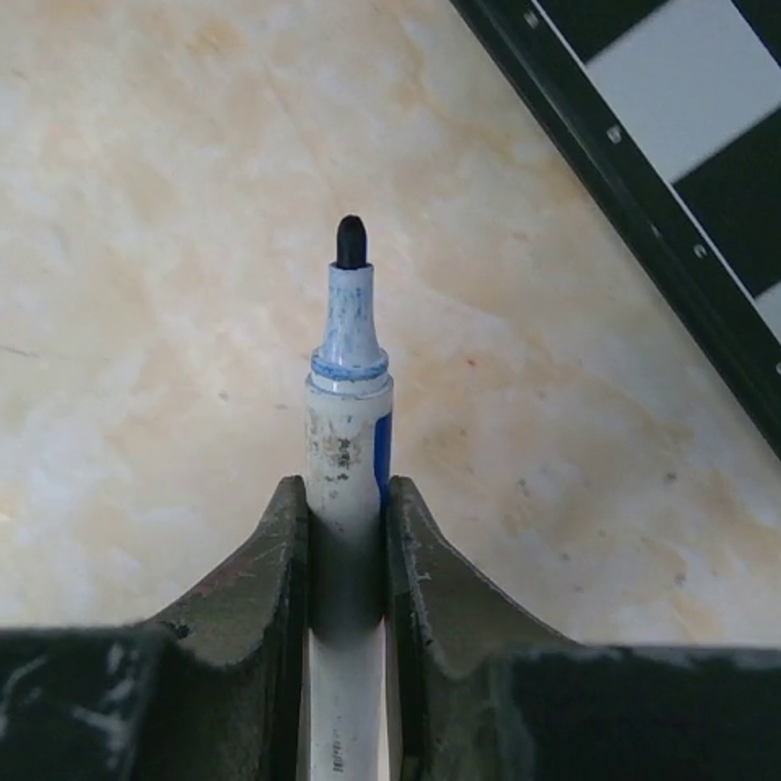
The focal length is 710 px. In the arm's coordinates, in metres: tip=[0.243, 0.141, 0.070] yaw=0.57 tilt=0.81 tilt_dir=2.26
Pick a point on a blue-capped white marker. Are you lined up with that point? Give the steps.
Blue-capped white marker: at (347, 381)
Spot straight below the gripper: (355, 492)
Error right in the picture ≈ 0.003 m
Error up in the picture ≈ 0.025 m
Picture right, in the arm's axes = (cos(yaw), sin(yaw)) = (cos(0.57), sin(0.57)) = (0.842, 0.540)
Picture up, in the arm's axes = (-sin(yaw), cos(yaw)) = (-0.540, 0.842)
Move = error right × picture right + error up × picture up = 0.003 × (0.842, 0.540) + 0.025 × (-0.540, 0.842) = (-0.011, 0.023) m
Goal = tip + move = (0.243, 0.141) + (-0.011, 0.023) = (0.232, 0.164) m
Distance to move = √((-0.011)² + 0.023²) = 0.025 m
Lined up (within 0.02 m)? 0.025 ≥ 0.02, so no
